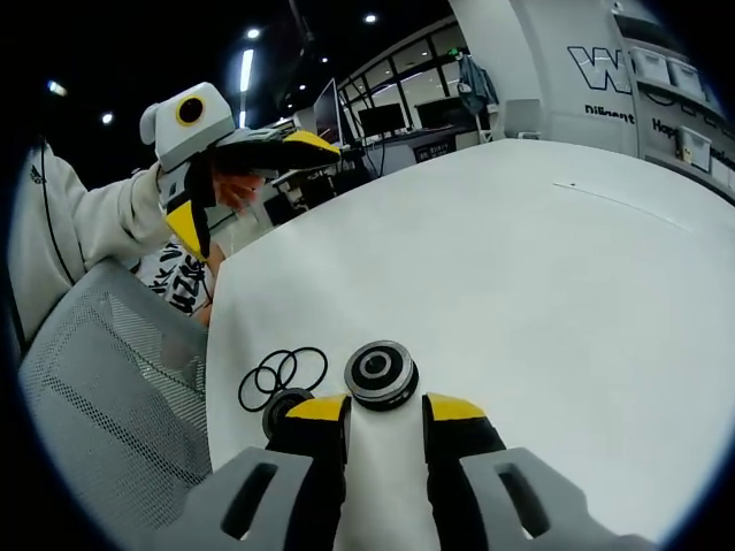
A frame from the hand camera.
Give the depth of point <448, 150> relative to the camera. In meters, please. Number only.
Answer:
1.993
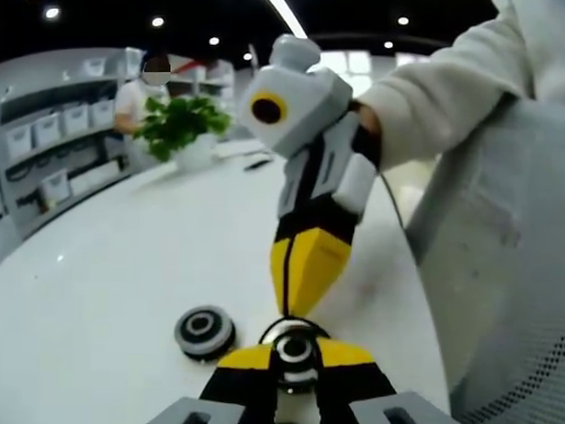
Give the depth of point <364, 183> relative to the camera. In meters, please. Number only.
Answer:
0.125
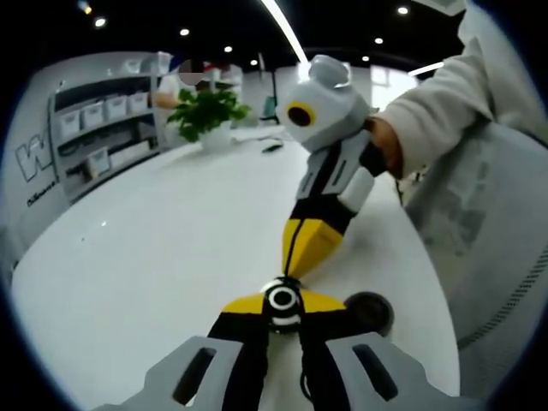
Give the depth of point <191, 235> relative to the camera. In meters, please. Number only.
Answer:
0.221
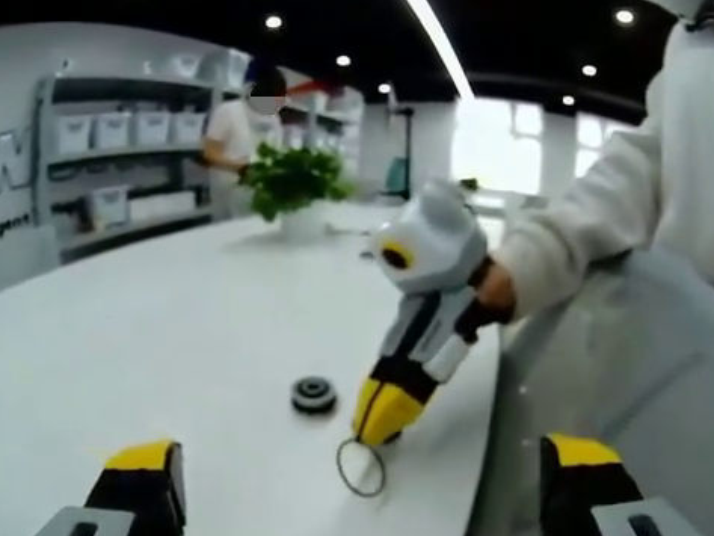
Give the depth of point <426, 206> relative to the camera. In meters, please. Number only.
Answer:
0.217
